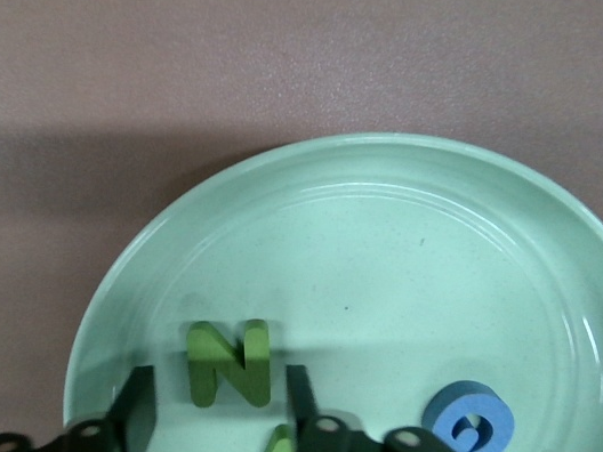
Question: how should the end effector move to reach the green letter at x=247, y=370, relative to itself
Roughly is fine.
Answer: 1 cm to the right, then 1 cm up, then 0 cm back.

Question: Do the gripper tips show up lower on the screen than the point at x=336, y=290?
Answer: Yes.

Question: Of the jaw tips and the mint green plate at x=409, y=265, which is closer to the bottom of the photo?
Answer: The jaw tips.

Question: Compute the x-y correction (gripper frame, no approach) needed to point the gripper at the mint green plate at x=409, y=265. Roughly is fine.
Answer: 7 cm to the right, then 5 cm up.

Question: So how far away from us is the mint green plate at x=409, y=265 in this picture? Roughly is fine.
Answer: 16 cm.

